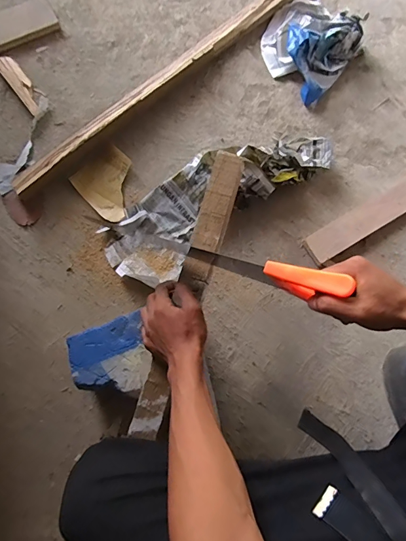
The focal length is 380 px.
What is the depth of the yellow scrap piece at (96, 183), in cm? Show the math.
Opposite edges: (82, 167), (124, 218)
True span ≈ 12.8 cm
Span in pixels = sqrt((124 - 82)^2 + (218 - 167)^2) = 66 px
Depth = focal length * true span / span in pixels = 380 * 12.8 / 66 = 73.7 cm
